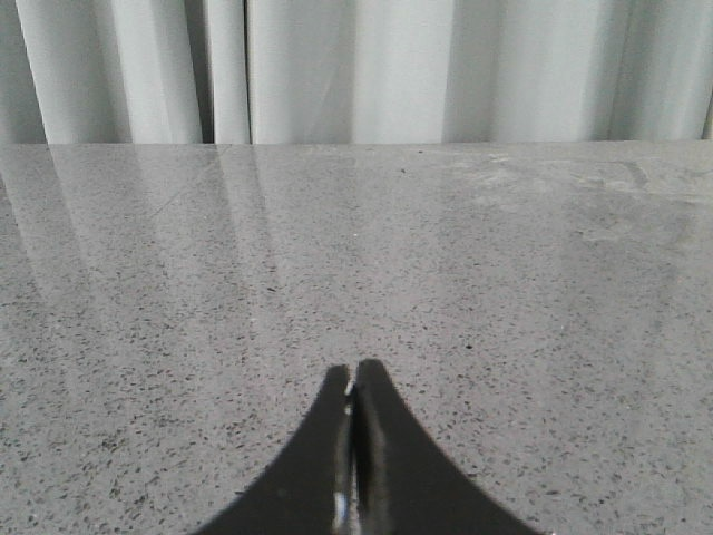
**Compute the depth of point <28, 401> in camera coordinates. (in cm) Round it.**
about 25 cm

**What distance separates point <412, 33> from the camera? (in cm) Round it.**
about 60 cm

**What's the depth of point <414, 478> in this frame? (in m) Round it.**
about 0.07 m

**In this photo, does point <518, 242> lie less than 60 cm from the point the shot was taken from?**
yes

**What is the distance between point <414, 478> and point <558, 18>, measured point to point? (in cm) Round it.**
about 63 cm

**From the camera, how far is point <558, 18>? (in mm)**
about 594 mm

